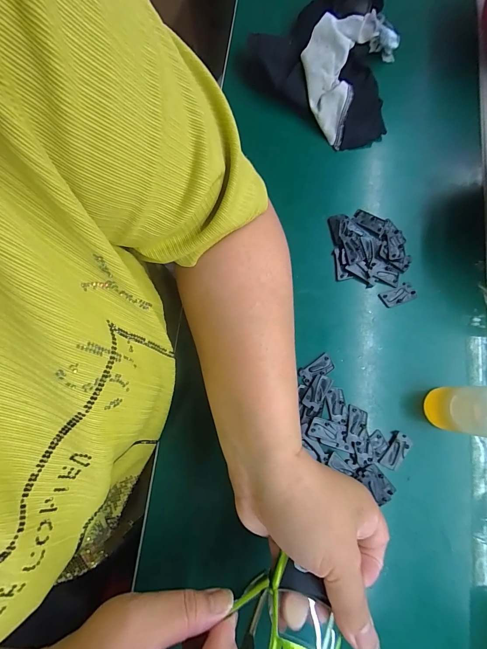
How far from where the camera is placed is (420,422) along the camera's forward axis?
28.1cm

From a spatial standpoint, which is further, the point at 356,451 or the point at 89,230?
the point at 356,451

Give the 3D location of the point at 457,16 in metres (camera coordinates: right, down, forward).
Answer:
(0.272, -0.391, 0.389)

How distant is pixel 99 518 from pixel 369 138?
0.47 metres

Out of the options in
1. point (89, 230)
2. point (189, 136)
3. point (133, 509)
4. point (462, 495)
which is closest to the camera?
point (89, 230)

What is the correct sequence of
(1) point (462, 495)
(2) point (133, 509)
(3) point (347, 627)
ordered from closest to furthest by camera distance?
(3) point (347, 627)
(1) point (462, 495)
(2) point (133, 509)

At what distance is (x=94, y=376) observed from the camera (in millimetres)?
152

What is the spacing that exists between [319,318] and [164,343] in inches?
6.28

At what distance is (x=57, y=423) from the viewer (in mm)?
156

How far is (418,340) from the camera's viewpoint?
0.30m

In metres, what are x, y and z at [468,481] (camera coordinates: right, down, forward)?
(0.198, 0.139, 0.271)

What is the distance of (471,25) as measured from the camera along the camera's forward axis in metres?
0.38

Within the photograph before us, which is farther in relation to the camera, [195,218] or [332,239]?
[332,239]

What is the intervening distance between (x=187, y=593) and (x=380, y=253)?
0.32m

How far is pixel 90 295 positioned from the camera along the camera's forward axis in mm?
156

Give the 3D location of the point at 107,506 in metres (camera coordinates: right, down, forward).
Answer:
(-0.127, 0.170, 0.287)

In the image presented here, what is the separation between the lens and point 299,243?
32.1 centimetres

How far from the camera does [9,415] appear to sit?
0.14 metres

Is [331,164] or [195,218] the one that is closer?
[195,218]

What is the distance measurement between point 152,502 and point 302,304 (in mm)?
230

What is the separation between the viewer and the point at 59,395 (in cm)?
14.8

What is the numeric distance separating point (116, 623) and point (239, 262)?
0.765ft

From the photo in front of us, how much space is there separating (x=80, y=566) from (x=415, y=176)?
530mm
